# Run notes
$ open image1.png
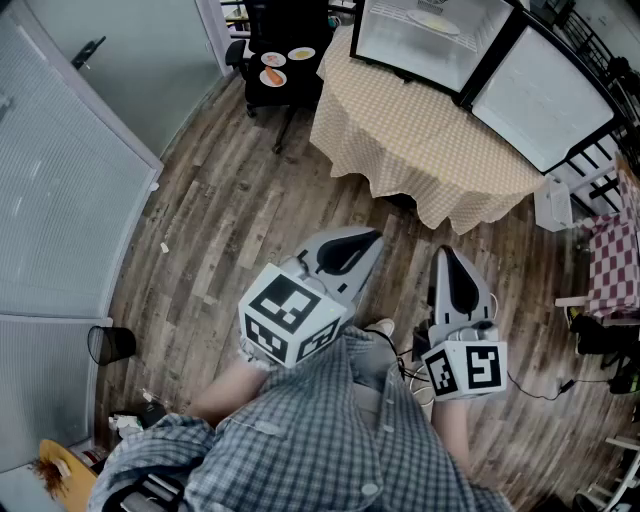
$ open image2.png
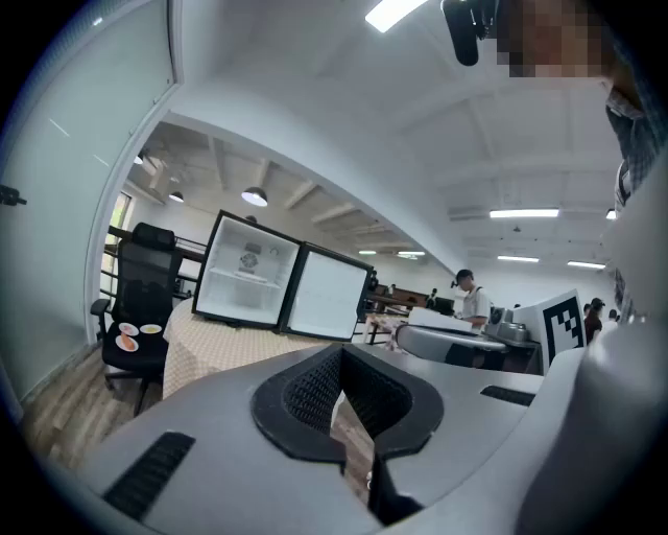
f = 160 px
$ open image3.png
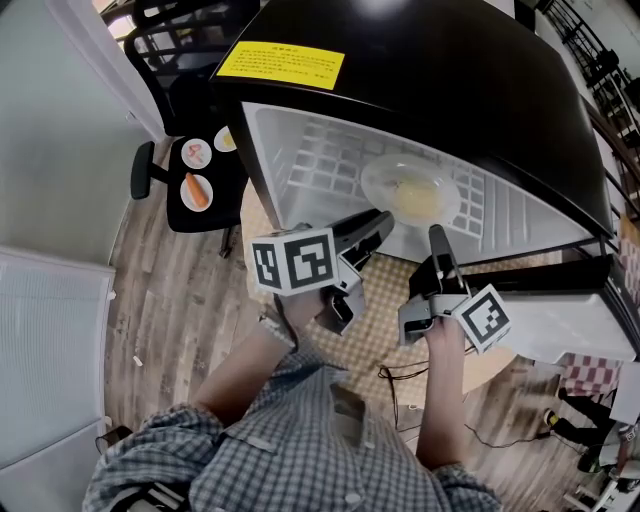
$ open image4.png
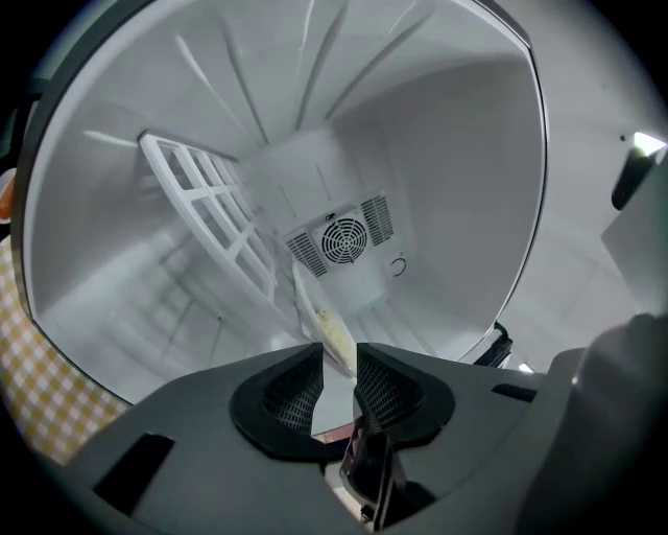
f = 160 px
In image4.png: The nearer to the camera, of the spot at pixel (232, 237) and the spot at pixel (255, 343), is the spot at pixel (232, 237).
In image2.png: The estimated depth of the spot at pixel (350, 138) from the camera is 1.81 m.
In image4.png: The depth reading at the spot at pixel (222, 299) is 0.24 m.
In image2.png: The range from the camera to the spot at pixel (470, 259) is 4.80 m.
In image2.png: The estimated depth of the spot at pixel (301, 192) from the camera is 4.25 m.
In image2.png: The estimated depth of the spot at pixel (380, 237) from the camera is 5.23 m.
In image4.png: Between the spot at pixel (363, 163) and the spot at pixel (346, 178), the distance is 0.04 m.
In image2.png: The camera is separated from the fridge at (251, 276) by 0.75 m.
